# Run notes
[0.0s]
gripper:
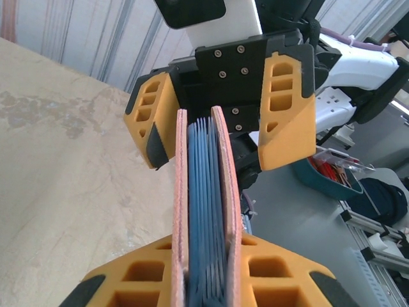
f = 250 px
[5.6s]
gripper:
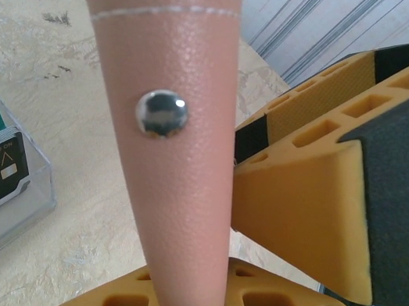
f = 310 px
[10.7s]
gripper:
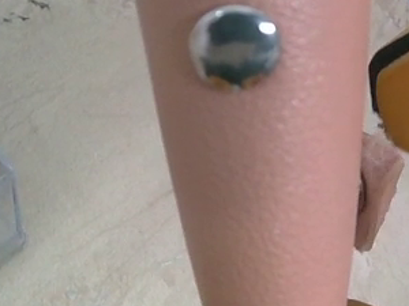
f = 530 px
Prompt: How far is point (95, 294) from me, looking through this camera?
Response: Somewhere near 10.3 in.

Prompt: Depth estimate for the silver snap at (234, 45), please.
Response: I'd say 1.5 in.

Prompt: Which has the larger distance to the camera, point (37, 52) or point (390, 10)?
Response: Point (390, 10) is the more distant one.

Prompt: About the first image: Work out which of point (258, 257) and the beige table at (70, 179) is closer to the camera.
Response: Point (258, 257), I think.

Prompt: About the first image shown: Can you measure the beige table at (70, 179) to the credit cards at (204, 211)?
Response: Close to 14.7 in.

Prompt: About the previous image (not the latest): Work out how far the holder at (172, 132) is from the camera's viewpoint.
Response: 1.6 in, roughly.

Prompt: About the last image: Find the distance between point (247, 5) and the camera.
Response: Looks like 1.5 in.

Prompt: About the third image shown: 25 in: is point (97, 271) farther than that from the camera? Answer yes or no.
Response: no

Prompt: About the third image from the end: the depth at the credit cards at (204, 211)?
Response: It's about 2.6 in away.

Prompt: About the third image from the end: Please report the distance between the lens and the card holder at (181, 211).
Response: I'd say 2.5 in.

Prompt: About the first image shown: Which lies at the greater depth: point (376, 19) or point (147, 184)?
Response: I think point (376, 19).

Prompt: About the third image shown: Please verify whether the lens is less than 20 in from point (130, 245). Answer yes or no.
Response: yes

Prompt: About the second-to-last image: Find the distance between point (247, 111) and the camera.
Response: That's 18.3 in.

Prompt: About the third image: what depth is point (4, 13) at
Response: Looks like 12.6 in.

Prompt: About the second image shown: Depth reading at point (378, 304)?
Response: It's roughly 2.4 in from the lens.

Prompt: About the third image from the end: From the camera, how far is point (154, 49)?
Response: I'd estimate 24.7 in.

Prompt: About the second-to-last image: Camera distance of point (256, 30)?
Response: 25.0 in or so.

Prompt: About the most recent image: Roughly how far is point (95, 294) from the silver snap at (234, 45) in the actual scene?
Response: Looks like 9.5 in.

